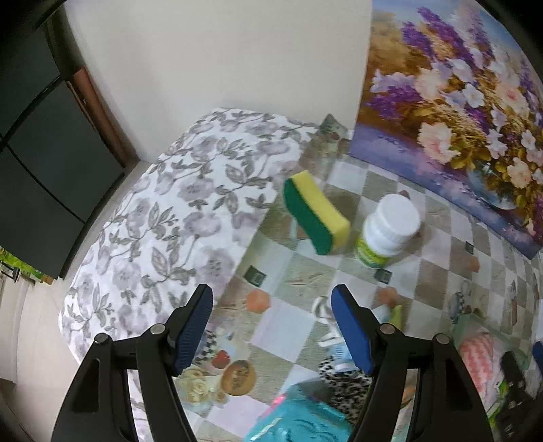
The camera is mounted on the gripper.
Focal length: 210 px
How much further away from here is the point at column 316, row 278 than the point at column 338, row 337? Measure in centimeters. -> 3.9 centimetres
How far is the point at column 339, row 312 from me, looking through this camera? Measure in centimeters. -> 10.0 centimetres
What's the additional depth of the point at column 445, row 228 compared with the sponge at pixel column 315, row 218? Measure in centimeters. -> 4.7 centimetres
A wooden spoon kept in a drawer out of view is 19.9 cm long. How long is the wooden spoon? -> 19.9 cm long
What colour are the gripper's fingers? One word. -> Black
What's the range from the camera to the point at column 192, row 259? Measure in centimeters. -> 29.7 centimetres
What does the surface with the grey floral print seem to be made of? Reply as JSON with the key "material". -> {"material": "fabric"}
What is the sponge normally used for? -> It is used for scrubbing and cleaning dishes or surfaces.
